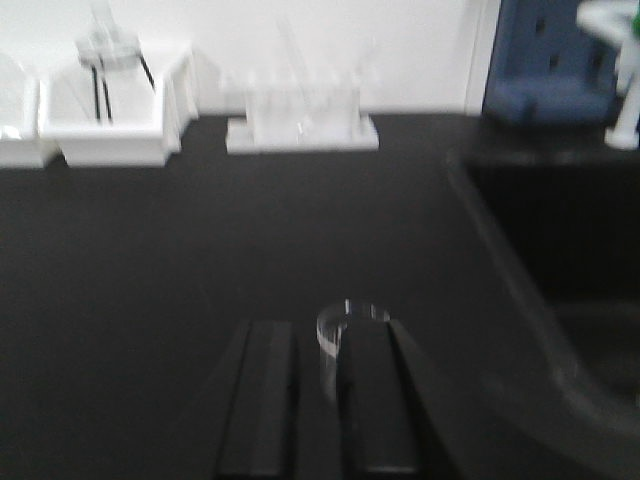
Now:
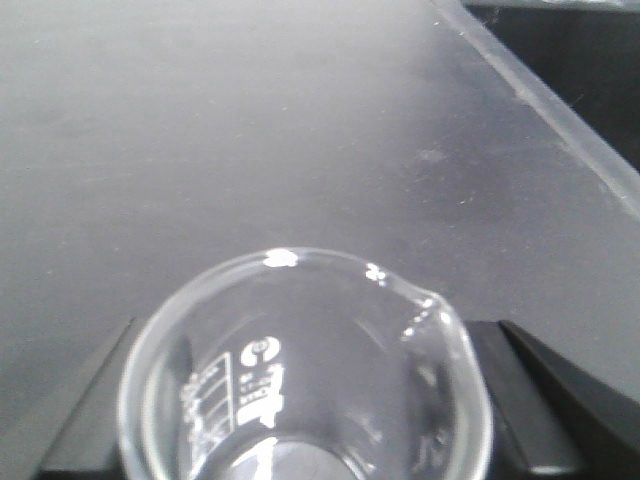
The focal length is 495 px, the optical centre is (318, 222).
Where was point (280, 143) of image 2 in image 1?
[343, 250]
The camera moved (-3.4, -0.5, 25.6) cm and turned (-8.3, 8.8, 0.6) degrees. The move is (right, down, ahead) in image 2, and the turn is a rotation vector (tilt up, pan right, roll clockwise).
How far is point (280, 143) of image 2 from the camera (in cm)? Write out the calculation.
Same point in image 1: (343, 250)
Lens distortion: small
With the camera's turn undone = (343, 250) rotated by (8.3, -8.8, -0.6) degrees = (267, 178)
Shift in y = 178 - 143 = 35 px
Pixels from centre = 178 - 222 = -44 px
Depth = (focal length * move down - pixels from centre * move ahead) / shift = (495 * (-0.5) - (-44) * 25.6) / 35 = (-247.5 - (-1126.4)) / 35 = 878.9 / 35 = 25.1 cm
